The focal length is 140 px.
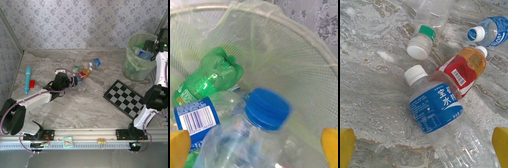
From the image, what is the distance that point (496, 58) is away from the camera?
340mm

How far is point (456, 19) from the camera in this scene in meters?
0.346

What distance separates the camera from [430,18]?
0.242m

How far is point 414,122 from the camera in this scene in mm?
210

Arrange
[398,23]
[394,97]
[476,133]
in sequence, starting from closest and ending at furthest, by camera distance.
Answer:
[394,97] → [476,133] → [398,23]

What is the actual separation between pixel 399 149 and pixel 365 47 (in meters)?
0.171

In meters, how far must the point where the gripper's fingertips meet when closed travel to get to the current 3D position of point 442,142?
0.136

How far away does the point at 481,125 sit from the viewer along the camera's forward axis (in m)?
0.249

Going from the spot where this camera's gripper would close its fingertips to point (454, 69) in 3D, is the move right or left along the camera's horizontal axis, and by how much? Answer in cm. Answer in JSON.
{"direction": "right", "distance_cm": 4.4}

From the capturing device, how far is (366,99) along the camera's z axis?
0.198 metres

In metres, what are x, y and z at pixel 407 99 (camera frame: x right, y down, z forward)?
(-0.027, 0.025, 0.220)

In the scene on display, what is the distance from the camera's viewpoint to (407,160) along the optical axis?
186mm

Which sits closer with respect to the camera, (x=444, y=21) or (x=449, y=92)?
(x=449, y=92)

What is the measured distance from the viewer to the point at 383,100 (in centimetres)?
20.6

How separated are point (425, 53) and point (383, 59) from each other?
0.072 meters

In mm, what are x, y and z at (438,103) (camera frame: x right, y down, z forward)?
(17, 24, 165)

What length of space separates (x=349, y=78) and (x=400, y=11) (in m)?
0.181

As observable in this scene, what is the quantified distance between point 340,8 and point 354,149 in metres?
0.241

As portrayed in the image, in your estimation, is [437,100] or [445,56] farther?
[445,56]

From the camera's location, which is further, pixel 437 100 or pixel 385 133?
pixel 385 133

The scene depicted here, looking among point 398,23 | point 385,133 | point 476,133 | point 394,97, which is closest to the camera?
point 385,133

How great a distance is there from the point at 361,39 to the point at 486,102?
0.859ft

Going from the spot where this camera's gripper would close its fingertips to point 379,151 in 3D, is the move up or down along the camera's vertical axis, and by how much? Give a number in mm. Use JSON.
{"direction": "down", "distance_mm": 54}

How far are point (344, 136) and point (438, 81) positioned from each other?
13.3 cm

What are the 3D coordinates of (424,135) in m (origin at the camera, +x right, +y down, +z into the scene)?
(0.001, 0.078, 0.208)

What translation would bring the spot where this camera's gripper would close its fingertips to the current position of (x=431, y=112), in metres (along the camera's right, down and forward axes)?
(0.009, -0.001, 0.072)

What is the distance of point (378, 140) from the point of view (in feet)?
0.601
